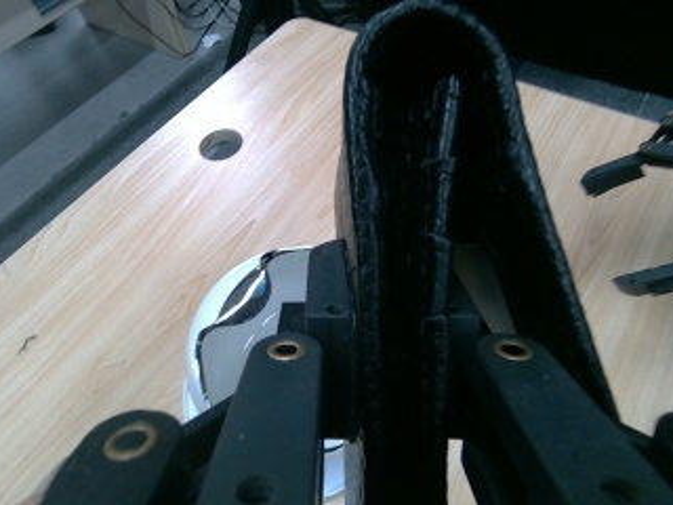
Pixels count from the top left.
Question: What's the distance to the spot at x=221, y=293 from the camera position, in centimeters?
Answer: Approximately 26.8 cm.

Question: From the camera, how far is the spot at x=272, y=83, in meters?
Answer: It's about 0.555 m away.

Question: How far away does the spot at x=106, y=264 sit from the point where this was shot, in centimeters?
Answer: 42.7 cm, roughly.

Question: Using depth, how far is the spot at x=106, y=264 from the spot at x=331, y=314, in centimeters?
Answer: My estimate is 41.0 cm.

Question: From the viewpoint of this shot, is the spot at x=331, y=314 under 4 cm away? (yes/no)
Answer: No.

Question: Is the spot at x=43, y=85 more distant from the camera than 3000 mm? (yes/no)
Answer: No.

